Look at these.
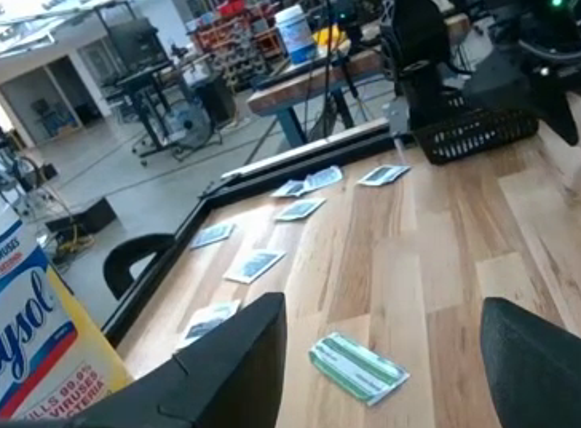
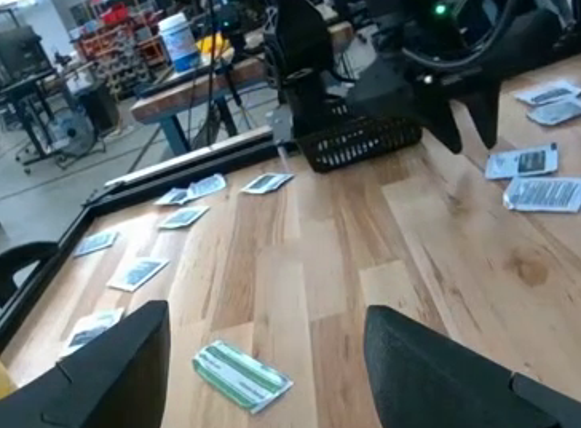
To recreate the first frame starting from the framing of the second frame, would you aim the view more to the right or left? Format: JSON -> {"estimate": "left"}
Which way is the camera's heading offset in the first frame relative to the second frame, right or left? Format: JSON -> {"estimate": "left"}
